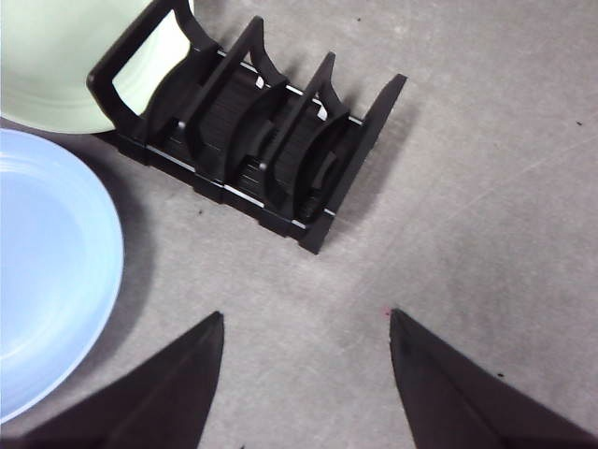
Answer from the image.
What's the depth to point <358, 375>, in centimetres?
about 29.4 centimetres
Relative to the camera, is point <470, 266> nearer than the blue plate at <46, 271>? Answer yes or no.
no
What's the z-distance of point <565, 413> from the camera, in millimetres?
about 300 millimetres
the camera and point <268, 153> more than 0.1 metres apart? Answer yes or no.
yes
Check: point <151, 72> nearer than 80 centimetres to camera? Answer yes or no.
yes
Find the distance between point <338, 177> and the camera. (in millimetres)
about 283 millimetres
